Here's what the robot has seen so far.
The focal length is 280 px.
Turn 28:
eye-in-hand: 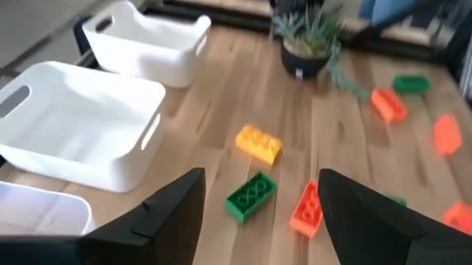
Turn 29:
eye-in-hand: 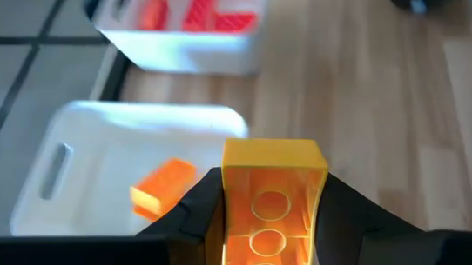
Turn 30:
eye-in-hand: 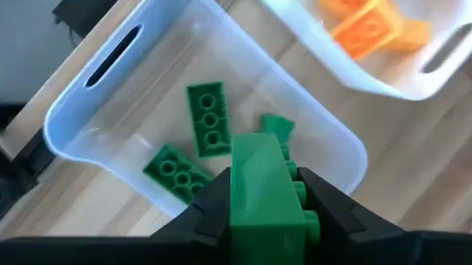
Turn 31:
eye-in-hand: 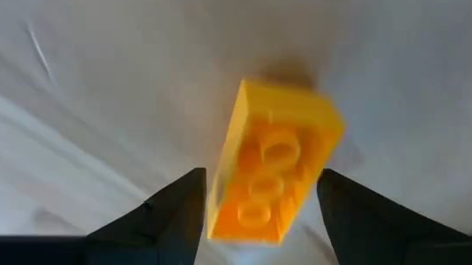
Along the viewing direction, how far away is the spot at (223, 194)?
About 10.3 cm
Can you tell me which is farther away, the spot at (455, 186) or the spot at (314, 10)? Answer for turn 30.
The spot at (455, 186)
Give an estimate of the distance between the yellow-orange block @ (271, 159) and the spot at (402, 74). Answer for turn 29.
About 31.7 cm
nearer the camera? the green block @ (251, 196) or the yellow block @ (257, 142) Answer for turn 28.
The green block
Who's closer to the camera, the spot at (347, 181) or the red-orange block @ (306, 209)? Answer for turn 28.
The spot at (347, 181)
